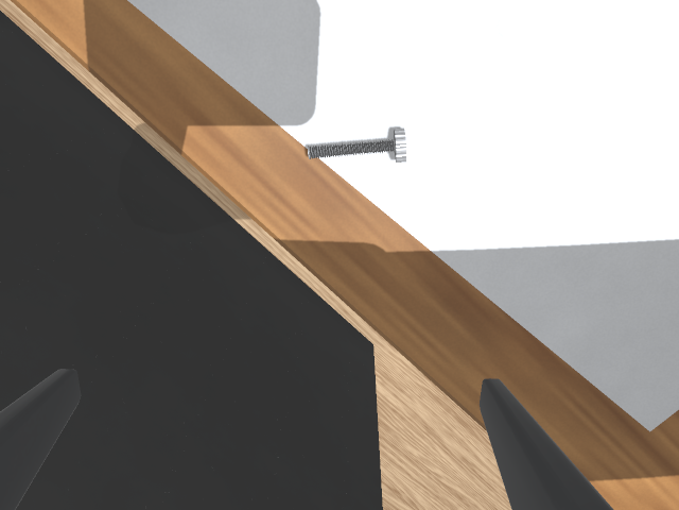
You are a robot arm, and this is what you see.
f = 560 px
From where this photo was taken, how far away is pixel (x=346, y=32)? [cm] No need to be exact. -> I'd estimate 15cm.
From where this photo was taken, how far away is the bolt near (x=364, y=148)? [cm] No need to be exact. -> I'd estimate 16cm.
From where this photo was taken, how far away is pixel (x=546, y=398)? [cm] No need to be exact. -> I'd estimate 19cm.
From where this photo was taken, how far away is pixel (x=474, y=316)? [cm] No need to be exact. -> I'd estimate 18cm.
From where this photo was taken, how far away is pixel (x=144, y=413)? [cm] No need to be exact. -> I'd estimate 45cm.
From where this photo was taken, how far away is pixel (x=657, y=492)? [cm] No need to be exact. -> I'd estimate 21cm.
